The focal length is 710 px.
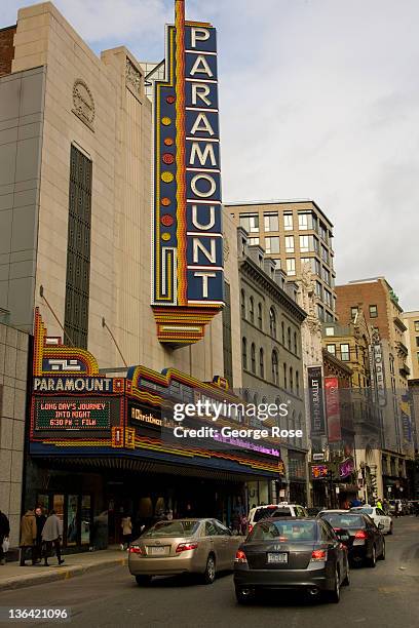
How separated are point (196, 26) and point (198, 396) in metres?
19.6

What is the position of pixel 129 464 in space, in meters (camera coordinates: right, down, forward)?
(-3.00, 5.68, 26.73)

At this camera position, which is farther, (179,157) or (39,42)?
(179,157)

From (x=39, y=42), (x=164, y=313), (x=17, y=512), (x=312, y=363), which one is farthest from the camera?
(x=312, y=363)

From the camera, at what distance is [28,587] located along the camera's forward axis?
16.1 m

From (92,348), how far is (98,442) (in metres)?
5.50

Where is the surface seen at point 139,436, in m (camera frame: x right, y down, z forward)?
(-2.56, 4.46, 25.75)

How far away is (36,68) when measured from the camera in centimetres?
2861

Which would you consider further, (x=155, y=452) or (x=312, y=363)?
(x=312, y=363)

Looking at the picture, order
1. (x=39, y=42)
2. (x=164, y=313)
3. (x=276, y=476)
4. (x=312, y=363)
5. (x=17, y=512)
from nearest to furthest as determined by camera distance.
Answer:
(x=17, y=512)
(x=39, y=42)
(x=164, y=313)
(x=276, y=476)
(x=312, y=363)

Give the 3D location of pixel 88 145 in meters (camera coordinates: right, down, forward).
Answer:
(-5.30, -7.41, 31.08)

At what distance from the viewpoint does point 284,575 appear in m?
11.6

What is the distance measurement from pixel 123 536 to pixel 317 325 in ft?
140

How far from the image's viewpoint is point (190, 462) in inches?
1193

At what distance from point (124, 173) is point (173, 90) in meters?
5.56

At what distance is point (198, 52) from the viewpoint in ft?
122

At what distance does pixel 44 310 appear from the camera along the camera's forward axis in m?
26.2

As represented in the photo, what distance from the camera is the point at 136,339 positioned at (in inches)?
1280

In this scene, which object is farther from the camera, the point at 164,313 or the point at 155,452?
the point at 164,313

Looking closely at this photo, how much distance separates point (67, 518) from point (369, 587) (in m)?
14.9

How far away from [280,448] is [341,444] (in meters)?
23.7

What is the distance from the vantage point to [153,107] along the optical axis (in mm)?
35938

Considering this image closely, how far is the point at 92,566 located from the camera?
66.9 ft
